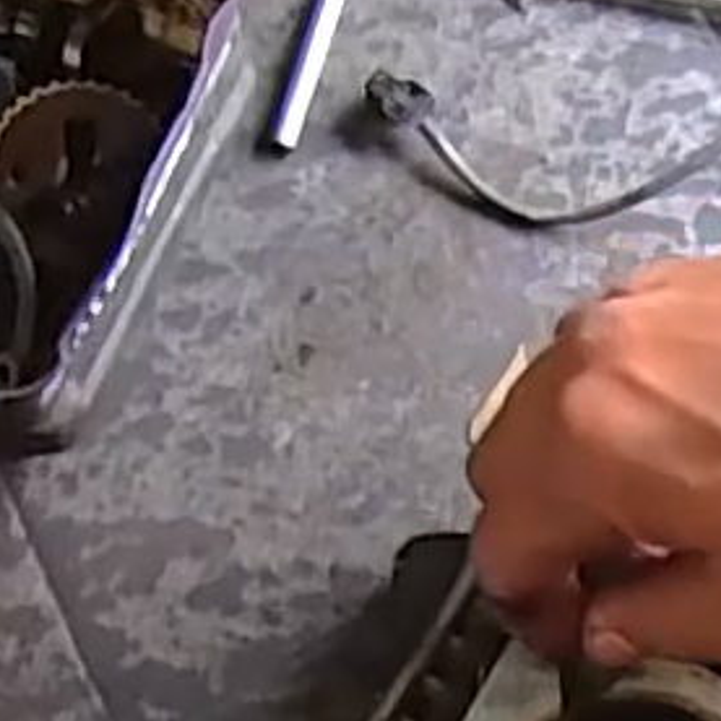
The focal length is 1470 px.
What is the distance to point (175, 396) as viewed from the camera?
49.8cm

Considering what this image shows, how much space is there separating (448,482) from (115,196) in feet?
0.479

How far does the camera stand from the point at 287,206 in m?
0.519

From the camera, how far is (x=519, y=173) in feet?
1.703

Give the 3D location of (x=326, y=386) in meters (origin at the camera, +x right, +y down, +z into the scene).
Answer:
(-0.011, 0.008, 0.497)

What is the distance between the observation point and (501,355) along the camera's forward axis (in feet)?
1.638

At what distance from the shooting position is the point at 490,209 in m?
0.515

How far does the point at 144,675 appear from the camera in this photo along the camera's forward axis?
47.1 cm

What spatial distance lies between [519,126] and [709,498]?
27.0 cm

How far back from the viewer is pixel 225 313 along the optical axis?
507 millimetres

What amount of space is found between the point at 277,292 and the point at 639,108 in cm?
14.8

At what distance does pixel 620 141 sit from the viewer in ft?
1.716

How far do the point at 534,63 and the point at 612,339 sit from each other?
0.255 m

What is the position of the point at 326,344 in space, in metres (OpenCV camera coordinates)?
(-0.011, -0.006, 0.502)

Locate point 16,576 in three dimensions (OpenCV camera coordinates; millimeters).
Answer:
(-109, 68, 481)

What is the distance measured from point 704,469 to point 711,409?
0.012m

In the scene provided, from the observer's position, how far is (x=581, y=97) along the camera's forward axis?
0.528 metres
